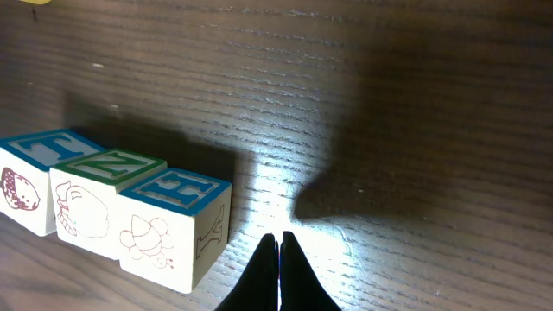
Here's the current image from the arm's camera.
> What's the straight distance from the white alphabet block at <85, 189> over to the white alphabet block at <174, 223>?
0.035 meters
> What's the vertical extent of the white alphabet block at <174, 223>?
0.029 meters
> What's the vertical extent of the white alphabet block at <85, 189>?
0.029 meters
